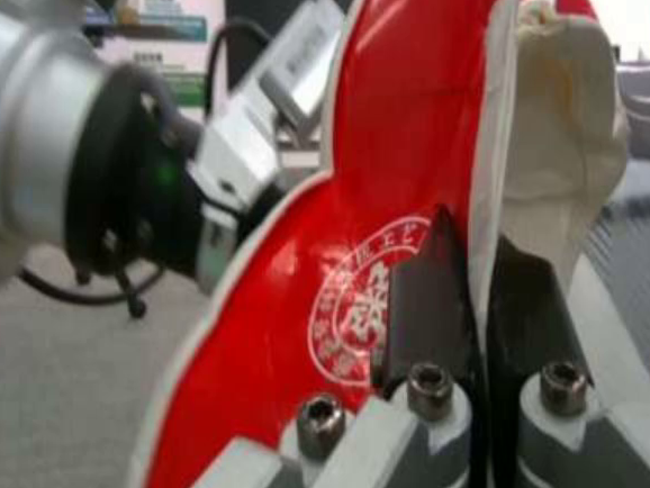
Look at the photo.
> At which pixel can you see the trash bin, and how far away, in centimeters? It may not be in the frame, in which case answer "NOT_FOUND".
NOT_FOUND
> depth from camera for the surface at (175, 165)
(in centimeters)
Roughly 22.1cm.
